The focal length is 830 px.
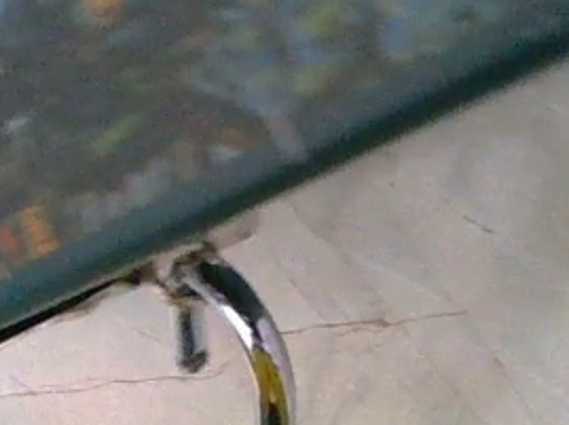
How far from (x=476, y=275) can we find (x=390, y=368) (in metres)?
0.023

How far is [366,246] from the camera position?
0.425 feet

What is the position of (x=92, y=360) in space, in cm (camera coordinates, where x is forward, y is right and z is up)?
(17.3, -4.1, -3.1)

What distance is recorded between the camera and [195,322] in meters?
0.153

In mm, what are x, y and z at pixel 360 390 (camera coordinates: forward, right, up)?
(137, 12, -29)

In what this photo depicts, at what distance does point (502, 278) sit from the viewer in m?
0.119

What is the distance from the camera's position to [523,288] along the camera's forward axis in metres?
0.117

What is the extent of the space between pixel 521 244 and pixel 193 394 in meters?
0.072

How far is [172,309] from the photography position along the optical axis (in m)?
0.156

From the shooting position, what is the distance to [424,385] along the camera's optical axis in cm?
13.0

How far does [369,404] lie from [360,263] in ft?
0.080

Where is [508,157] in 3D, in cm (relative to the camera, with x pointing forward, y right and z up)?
(11.4, 3.0, 0.7)

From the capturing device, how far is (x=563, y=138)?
0.359ft

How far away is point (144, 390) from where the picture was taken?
0.166m

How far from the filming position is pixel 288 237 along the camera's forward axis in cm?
13.7
